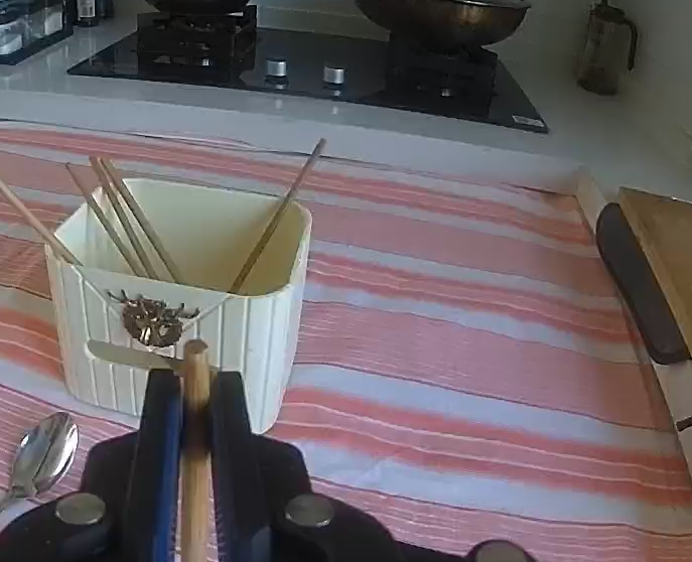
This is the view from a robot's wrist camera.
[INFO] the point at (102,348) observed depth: 384 mm.
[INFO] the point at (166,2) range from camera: 947 mm.
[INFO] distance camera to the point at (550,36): 1233 mm.
